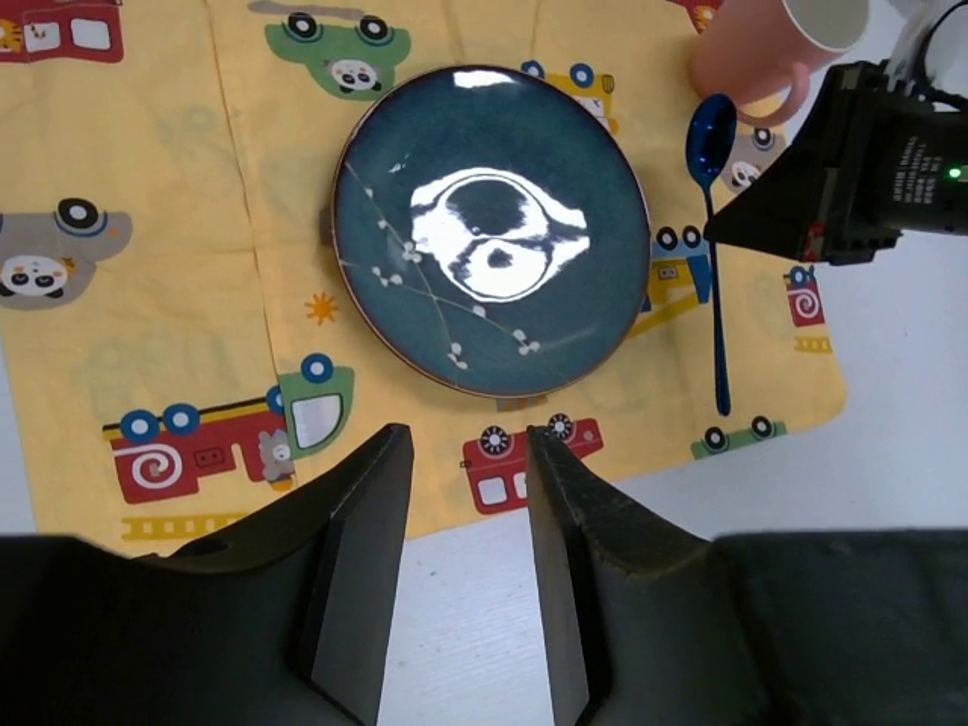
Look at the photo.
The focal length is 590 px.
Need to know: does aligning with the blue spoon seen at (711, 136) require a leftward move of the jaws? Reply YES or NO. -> NO
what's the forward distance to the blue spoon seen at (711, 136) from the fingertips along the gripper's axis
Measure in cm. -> 28.0 cm
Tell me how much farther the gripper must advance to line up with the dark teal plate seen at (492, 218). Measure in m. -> 0.244 m
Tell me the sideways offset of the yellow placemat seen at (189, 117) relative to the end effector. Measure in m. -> 0.167 m left
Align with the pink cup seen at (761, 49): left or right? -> right
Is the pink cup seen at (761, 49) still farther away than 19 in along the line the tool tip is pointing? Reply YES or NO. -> NO
